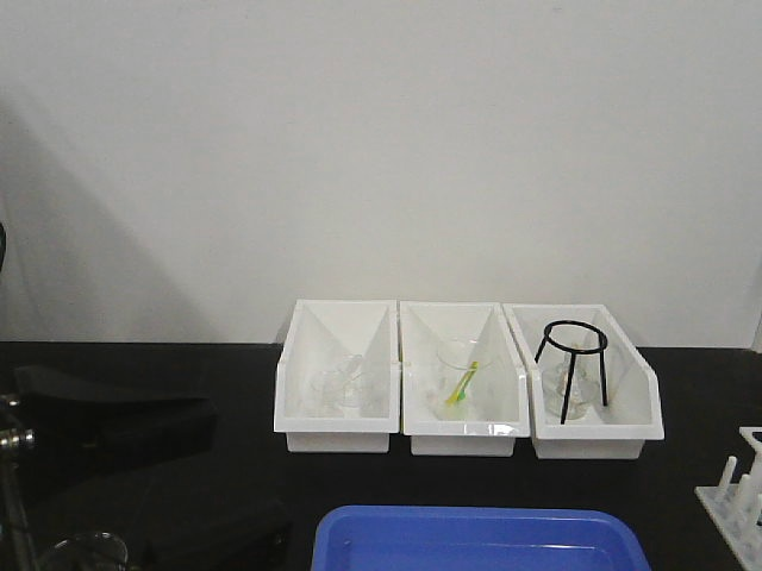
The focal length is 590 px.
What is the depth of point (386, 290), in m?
0.962
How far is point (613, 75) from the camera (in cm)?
82.3
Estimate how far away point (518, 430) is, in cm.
71.6
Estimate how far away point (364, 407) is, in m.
0.841
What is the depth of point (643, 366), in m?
0.753
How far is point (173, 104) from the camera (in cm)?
85.0
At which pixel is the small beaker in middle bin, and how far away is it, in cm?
(454, 357), 90.5 cm
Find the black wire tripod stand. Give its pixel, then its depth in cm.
(545, 339), 89.6 cm
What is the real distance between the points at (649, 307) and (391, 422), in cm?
51.6
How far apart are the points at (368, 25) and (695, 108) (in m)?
0.481
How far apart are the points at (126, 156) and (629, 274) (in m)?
0.806
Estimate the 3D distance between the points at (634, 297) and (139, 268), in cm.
81.1
